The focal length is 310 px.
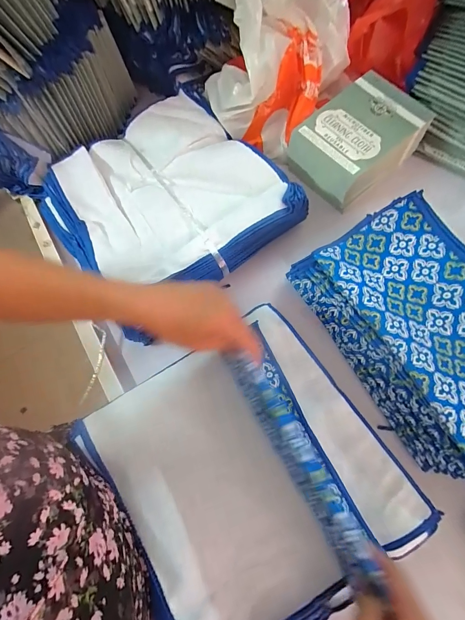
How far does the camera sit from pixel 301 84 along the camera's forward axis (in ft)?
1.43

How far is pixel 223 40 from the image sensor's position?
470mm

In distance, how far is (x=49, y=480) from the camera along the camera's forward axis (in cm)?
21.8

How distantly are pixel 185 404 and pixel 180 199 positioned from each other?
0.29m

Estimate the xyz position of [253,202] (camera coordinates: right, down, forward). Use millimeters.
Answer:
(29, -148, 424)

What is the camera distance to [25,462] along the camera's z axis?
0.21m

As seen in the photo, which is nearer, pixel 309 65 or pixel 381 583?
pixel 381 583

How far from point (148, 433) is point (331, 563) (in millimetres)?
243

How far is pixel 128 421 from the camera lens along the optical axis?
39.2 centimetres

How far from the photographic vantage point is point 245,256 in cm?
43.2

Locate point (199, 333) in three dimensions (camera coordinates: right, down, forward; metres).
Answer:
(-0.031, 0.022, 0.287)

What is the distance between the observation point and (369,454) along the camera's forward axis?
1.127 feet

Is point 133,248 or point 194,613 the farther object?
point 133,248

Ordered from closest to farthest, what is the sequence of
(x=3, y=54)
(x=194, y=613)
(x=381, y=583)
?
1. (x=381, y=583)
2. (x=194, y=613)
3. (x=3, y=54)

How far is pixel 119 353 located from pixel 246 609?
33.5 cm

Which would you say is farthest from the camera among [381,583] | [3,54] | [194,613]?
[3,54]

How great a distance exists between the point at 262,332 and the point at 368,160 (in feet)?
0.87

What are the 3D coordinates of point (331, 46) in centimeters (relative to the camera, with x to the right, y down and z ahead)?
(13.5, -35.9, 42.0)

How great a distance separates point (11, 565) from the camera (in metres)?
0.18

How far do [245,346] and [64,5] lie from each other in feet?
1.82

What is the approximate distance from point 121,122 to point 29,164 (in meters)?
0.18

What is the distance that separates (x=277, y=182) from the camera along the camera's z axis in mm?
435
